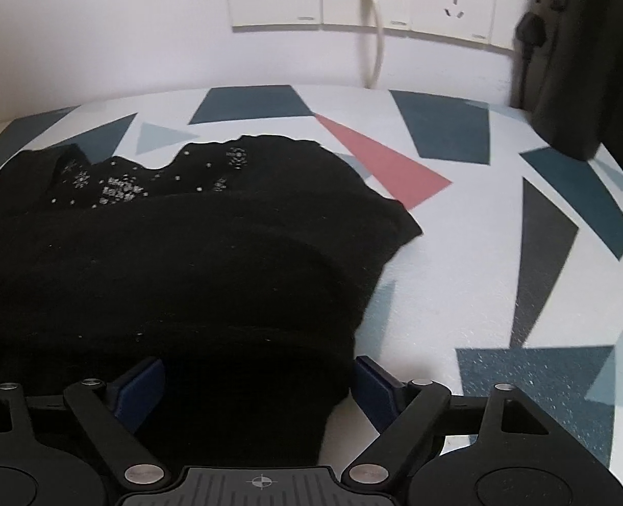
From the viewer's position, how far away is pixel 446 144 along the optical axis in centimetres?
29.5

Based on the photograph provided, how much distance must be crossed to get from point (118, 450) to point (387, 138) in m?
0.29

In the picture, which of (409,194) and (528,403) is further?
(409,194)

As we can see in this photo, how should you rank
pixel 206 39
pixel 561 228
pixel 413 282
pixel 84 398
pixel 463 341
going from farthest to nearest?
pixel 206 39 → pixel 561 228 → pixel 413 282 → pixel 463 341 → pixel 84 398

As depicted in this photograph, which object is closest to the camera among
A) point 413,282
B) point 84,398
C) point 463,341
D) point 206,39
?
point 84,398

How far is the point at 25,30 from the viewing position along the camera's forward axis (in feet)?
0.92

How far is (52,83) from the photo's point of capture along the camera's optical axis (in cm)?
33.9

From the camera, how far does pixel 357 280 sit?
179 mm

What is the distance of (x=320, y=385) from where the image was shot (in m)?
0.15

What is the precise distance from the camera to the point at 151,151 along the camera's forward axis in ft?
0.93

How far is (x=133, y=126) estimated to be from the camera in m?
0.31

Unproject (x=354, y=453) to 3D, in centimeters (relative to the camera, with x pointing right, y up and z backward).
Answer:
(2.0, -8.3, -14.4)

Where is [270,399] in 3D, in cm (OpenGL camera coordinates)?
(-1.5, -5.8, -14.4)

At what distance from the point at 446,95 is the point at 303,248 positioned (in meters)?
0.29

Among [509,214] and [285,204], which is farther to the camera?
[509,214]

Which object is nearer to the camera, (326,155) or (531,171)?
(326,155)

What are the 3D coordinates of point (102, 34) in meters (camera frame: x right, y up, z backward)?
(-0.207, 0.234, -0.307)

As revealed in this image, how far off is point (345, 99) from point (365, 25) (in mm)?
79

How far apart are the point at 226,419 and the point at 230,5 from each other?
0.34m

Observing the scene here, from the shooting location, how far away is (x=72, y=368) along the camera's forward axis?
4.96 inches

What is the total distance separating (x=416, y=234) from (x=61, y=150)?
11.16 inches

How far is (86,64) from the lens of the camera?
0.33 metres

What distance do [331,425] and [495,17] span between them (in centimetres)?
38.3
